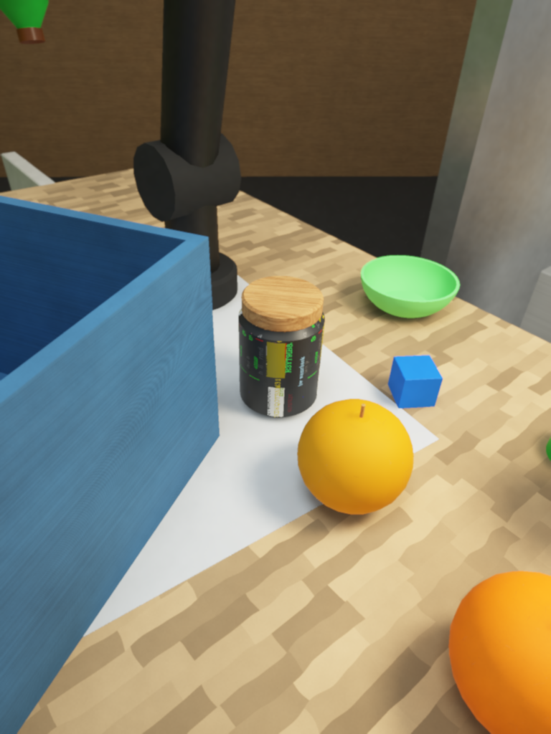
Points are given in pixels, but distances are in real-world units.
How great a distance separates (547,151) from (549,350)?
79.2 centimetres

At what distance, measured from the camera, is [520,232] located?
1.209 metres

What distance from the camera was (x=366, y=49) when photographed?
2737 mm

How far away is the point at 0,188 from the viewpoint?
281.8 centimetres

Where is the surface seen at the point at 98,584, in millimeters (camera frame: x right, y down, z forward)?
(-100, 123, 287)

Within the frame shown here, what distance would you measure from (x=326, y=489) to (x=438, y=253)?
866 millimetres

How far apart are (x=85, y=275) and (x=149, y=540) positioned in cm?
18.4

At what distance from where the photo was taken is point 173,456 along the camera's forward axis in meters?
0.338

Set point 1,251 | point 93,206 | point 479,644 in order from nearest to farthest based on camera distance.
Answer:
point 479,644 → point 1,251 → point 93,206

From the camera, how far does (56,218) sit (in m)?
0.330

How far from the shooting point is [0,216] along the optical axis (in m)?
0.348

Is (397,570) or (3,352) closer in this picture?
(397,570)

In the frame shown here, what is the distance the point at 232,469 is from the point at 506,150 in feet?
3.030

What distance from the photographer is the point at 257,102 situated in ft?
9.342

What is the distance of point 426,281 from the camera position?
0.593 meters

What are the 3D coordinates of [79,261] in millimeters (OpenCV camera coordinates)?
(-132, -72, 343)

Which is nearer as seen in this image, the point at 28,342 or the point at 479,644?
the point at 479,644
